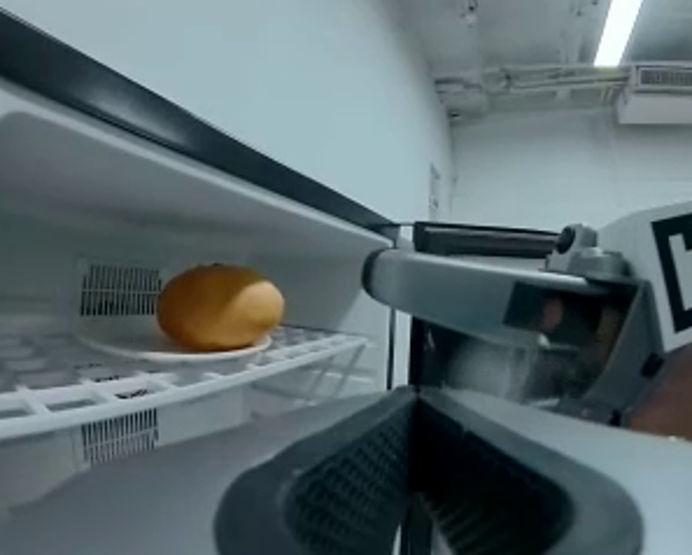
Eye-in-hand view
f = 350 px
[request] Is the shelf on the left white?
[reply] Yes, it's white.
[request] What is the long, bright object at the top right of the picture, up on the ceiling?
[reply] It is a ceiling light.
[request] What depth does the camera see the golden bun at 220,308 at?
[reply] around 0.25 m
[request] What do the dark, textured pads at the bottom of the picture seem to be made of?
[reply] Rubber or soft plastic
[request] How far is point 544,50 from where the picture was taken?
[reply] around 2.27 m
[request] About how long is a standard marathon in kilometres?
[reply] A standard marathon is about 42.2 kilometres long.
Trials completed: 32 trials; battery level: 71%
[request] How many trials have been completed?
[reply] 32 trials have been completed.
